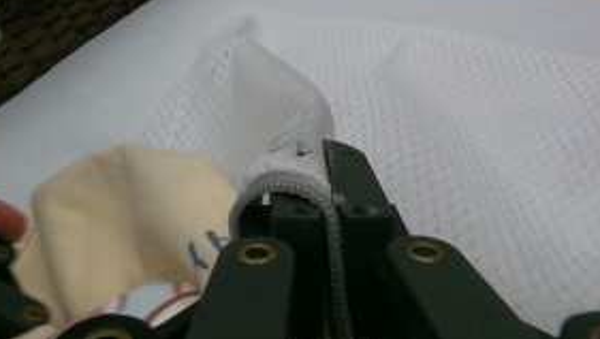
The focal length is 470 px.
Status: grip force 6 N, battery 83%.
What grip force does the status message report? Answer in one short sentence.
The reported grip force is 6 N.
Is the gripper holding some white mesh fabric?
Yes, it is.
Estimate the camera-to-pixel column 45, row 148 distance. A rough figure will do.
28 cm
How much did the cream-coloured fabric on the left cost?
The photo can't tell me what the cream fabric cost.
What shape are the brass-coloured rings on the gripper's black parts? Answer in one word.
Round
